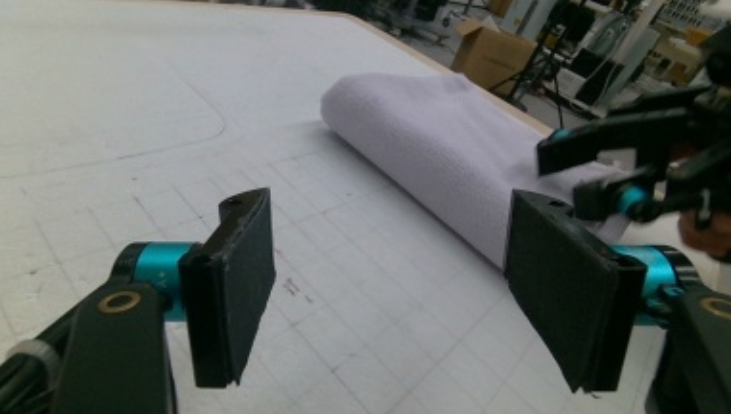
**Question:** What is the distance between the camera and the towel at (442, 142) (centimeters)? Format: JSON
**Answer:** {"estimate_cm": 25.5}

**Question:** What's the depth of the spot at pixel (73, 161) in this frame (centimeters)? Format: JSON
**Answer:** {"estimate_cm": 19.5}

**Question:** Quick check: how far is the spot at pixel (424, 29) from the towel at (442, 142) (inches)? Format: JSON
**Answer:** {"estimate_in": 145.1}

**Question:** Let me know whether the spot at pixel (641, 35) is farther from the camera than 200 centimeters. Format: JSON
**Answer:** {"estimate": true}

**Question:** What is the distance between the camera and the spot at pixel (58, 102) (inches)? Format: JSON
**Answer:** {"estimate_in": 8.9}

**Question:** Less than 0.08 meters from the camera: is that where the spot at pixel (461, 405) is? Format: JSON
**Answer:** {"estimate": false}

